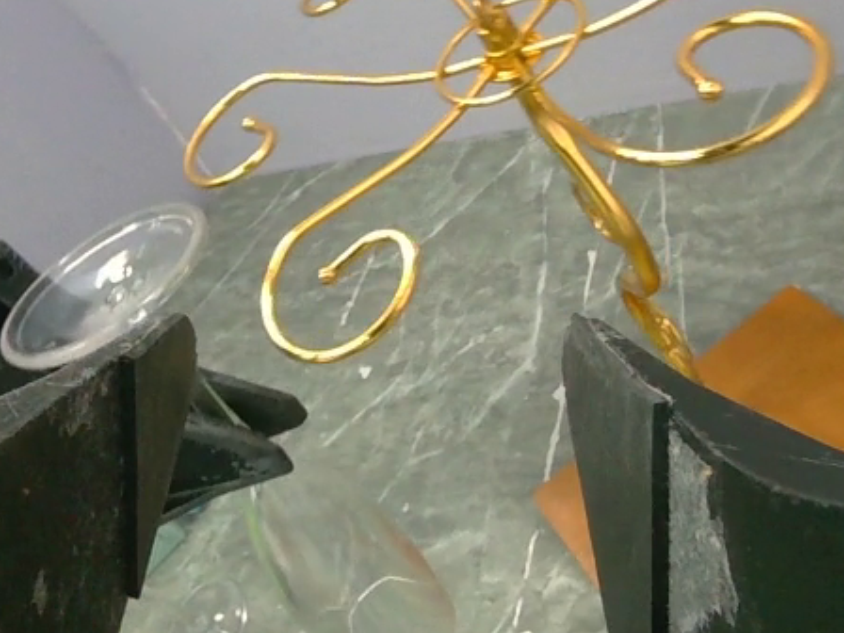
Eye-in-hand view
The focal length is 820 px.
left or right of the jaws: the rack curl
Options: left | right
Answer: right
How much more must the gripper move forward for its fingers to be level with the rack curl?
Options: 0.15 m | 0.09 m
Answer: 0.15 m
